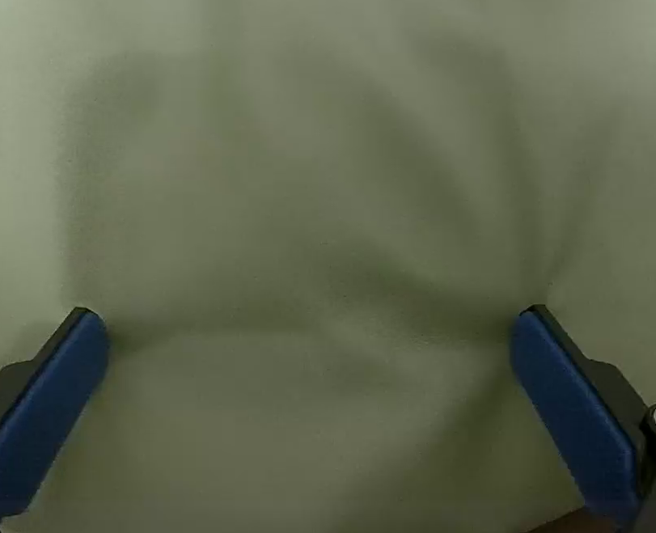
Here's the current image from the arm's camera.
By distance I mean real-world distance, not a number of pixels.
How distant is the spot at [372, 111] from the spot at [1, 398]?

Just about 118 millimeters.

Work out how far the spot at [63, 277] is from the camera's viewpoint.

Around 117 millimeters.

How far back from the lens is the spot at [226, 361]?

About 115 millimeters from the camera.

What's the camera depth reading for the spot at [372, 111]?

Roughly 137 millimeters.

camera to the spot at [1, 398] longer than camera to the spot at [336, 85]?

no

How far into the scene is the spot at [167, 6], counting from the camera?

141 millimeters.

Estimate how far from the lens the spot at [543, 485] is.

About 111 millimeters.

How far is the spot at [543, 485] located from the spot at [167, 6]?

Around 181 millimeters.

